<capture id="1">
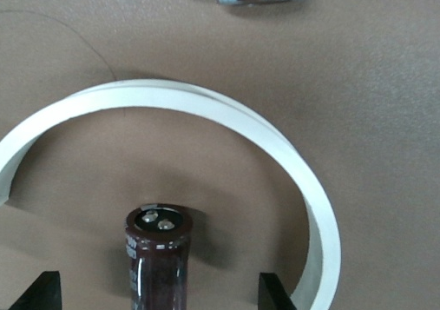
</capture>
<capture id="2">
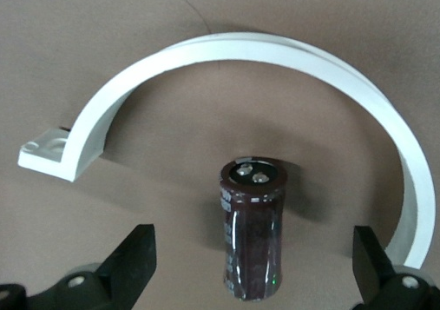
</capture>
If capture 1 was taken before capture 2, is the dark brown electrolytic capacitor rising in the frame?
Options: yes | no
yes
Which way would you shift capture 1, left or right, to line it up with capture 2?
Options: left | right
right
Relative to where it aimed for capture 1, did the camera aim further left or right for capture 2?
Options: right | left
left
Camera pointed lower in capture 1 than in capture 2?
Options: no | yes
no
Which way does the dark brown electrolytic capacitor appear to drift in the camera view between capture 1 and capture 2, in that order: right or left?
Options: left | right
right
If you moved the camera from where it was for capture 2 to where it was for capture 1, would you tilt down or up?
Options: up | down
up
